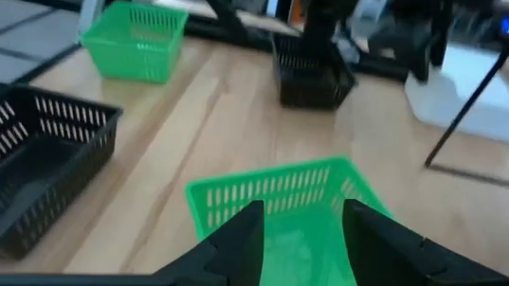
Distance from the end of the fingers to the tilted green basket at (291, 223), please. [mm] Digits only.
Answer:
190
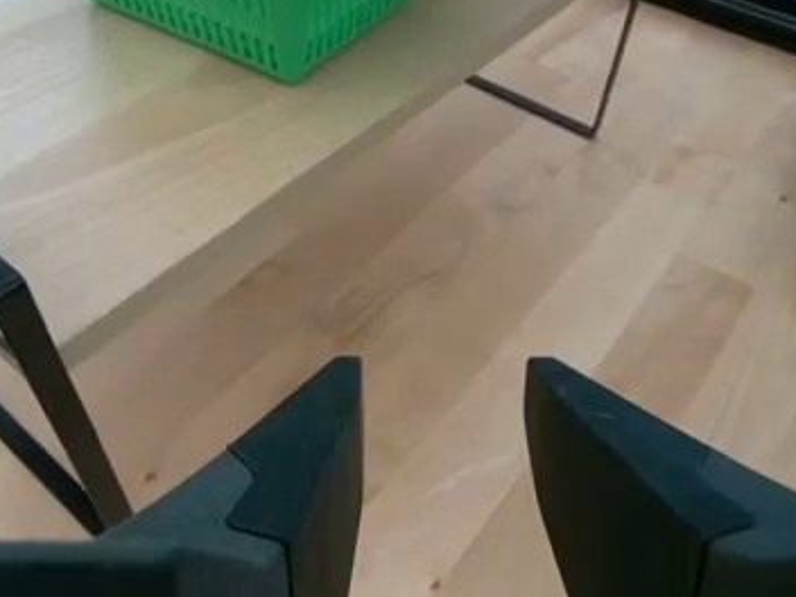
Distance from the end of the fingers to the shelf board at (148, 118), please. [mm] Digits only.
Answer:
210
